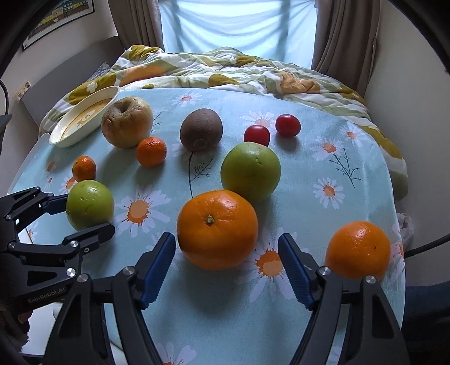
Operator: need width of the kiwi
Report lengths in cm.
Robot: 4.9
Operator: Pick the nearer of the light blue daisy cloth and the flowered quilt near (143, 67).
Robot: light blue daisy cloth
